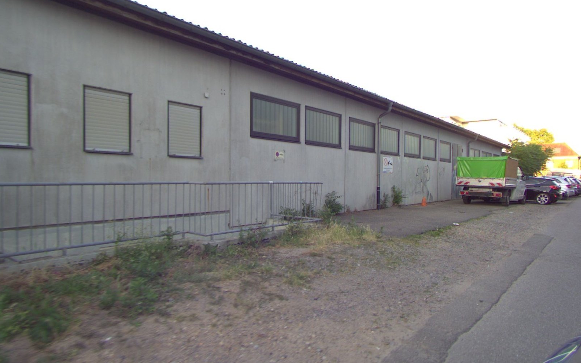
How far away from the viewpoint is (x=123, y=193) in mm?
5904

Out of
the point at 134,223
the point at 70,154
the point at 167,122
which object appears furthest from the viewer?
the point at 167,122

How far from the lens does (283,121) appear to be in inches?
375

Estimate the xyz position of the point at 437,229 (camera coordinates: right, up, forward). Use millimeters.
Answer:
(3386, -1088, 8609)

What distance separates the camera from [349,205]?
38.5 ft

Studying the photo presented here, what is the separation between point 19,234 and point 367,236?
223 inches

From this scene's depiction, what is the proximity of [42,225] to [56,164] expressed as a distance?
2.89 feet

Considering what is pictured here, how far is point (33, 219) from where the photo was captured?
16.1 feet

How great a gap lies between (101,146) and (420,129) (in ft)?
45.8

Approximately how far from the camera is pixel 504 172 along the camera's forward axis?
16255 mm

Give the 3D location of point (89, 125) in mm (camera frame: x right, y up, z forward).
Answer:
(-3232, 863, 5553)

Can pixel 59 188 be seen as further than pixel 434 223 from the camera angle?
No

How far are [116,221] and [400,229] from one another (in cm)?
580

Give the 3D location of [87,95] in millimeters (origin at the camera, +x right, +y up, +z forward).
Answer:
(-3226, 1323, 5490)

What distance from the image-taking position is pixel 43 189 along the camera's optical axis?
4.94 m

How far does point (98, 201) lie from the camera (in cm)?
504

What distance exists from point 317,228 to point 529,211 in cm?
1132

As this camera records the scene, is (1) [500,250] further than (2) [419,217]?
No

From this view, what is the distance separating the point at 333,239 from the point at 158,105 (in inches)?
157

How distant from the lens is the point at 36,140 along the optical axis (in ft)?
16.2

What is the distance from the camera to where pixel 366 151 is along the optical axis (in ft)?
41.3

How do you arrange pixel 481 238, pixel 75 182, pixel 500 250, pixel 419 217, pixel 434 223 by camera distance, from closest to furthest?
pixel 75 182
pixel 500 250
pixel 481 238
pixel 434 223
pixel 419 217

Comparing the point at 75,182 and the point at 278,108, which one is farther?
the point at 278,108
